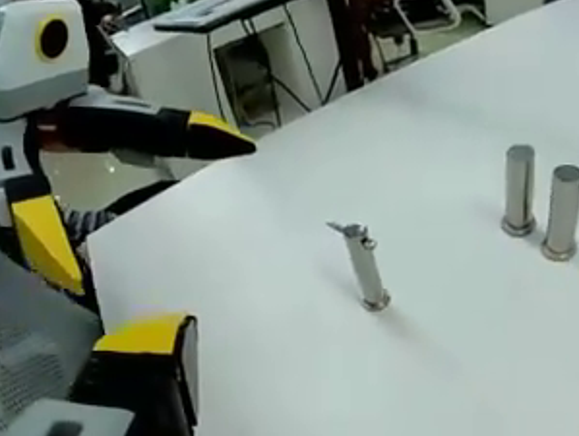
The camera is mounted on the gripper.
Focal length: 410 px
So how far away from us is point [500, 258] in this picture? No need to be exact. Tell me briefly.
It's about 0.25 meters away.
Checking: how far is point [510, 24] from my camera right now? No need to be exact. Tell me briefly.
Roughly 0.65 meters.
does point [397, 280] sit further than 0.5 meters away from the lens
No.
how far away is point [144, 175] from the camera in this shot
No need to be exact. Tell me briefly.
2.48 meters from the camera.
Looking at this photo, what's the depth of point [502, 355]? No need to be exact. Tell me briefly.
Looks like 0.20 meters.
